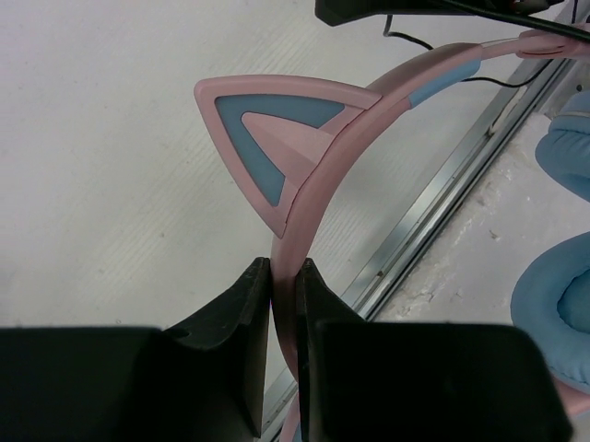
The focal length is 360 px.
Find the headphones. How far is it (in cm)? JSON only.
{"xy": [289, 133], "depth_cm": 10.8}
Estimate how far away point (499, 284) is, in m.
0.349
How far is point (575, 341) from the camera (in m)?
0.164
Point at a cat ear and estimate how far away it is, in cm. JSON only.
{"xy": [273, 124], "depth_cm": 10.7}
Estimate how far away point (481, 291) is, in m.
0.348
